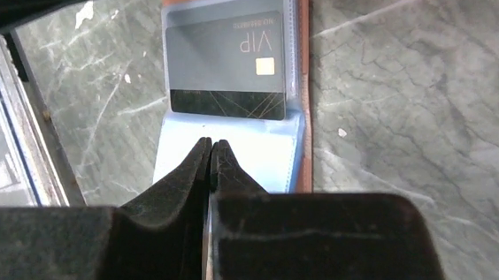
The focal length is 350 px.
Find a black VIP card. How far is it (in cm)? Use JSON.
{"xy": [225, 63], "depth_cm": 19.2}
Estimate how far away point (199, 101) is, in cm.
20.7
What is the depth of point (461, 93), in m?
0.135
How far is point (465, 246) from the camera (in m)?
0.138
